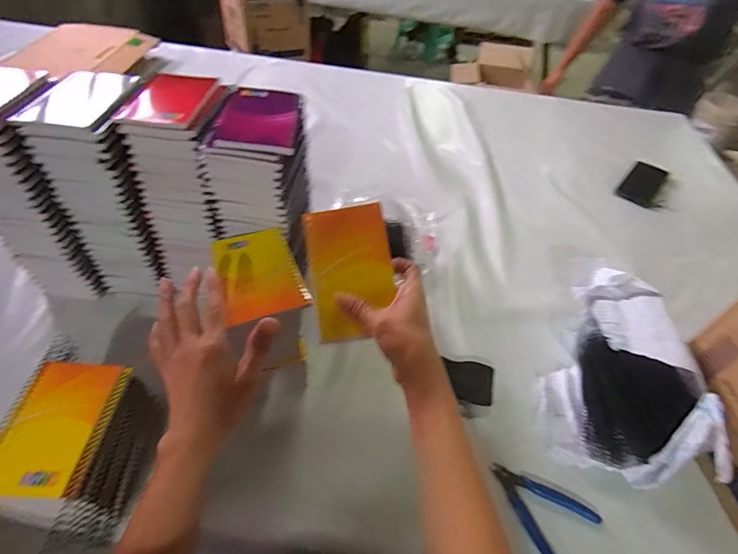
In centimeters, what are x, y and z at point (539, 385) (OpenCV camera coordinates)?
(23.2, 14.8, 57.4)

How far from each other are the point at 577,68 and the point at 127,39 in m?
1.46

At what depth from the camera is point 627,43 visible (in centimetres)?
138.3

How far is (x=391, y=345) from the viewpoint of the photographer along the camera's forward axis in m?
0.37

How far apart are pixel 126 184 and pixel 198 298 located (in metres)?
0.22

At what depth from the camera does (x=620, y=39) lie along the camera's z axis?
1.41 metres

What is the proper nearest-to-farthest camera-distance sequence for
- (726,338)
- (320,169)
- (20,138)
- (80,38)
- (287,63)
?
(20,138)
(726,338)
(320,169)
(80,38)
(287,63)

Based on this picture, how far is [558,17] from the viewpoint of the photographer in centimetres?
203.8

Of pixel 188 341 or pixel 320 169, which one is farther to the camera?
pixel 320 169

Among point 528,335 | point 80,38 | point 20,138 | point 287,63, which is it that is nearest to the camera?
point 20,138

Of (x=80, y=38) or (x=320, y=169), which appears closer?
(x=320, y=169)

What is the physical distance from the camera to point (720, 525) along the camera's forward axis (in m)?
0.54

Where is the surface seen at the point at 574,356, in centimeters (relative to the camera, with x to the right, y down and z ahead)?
(29.0, 11.3, 59.6)

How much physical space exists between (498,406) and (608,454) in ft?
0.44

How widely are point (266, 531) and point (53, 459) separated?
0.729ft

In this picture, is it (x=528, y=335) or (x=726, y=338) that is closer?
(x=726, y=338)

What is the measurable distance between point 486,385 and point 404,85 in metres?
0.98

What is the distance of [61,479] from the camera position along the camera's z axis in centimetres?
36.0

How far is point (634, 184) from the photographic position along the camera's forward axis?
91.5cm

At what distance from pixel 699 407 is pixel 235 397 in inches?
18.98

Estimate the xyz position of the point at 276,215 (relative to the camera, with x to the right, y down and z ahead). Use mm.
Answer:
(-109, -72, 498)

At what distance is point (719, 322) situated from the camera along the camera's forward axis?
49.1cm

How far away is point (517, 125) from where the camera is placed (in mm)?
1121
